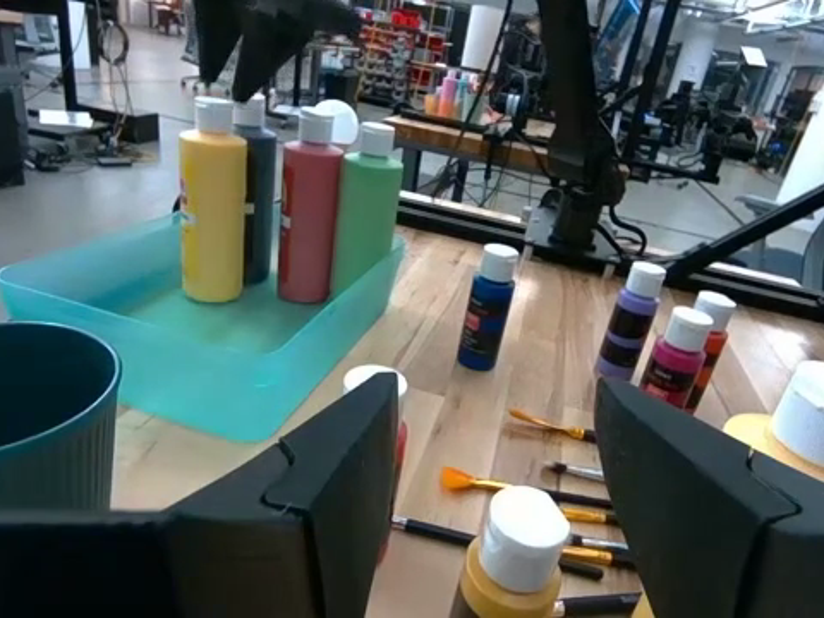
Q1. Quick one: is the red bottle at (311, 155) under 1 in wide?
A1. no

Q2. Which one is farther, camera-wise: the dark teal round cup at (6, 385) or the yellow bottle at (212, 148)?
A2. the yellow bottle

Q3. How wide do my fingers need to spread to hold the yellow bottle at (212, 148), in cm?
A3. 4.7 cm

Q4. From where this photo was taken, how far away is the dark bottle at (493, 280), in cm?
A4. 43.1 cm

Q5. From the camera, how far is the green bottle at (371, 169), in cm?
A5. 44.9 cm

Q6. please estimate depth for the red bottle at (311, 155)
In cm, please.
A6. 45.1 cm

